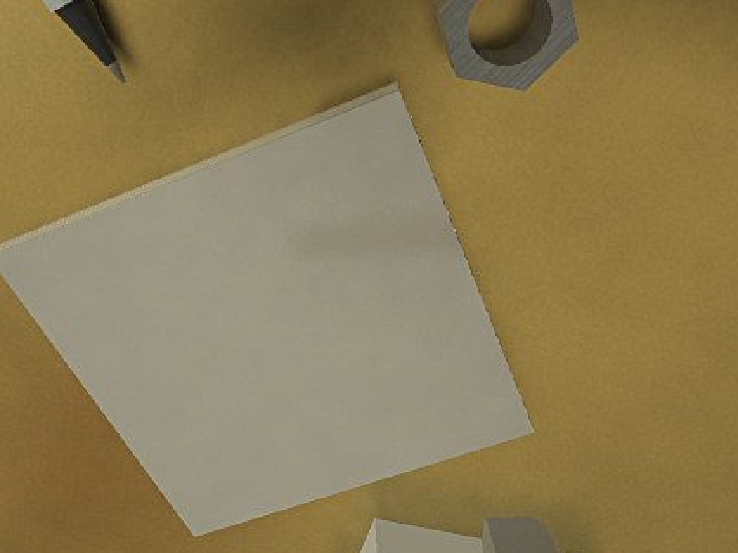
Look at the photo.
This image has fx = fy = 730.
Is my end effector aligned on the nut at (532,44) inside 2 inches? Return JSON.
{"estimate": false}
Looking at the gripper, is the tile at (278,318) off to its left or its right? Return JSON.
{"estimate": "right"}
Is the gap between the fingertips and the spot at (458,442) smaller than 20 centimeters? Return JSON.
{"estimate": true}
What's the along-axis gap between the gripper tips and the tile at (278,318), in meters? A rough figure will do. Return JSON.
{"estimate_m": 0.06}
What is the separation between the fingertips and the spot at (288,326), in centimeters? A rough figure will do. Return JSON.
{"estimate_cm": 6}
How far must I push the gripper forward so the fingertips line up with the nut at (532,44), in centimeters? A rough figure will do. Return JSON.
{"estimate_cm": 6}
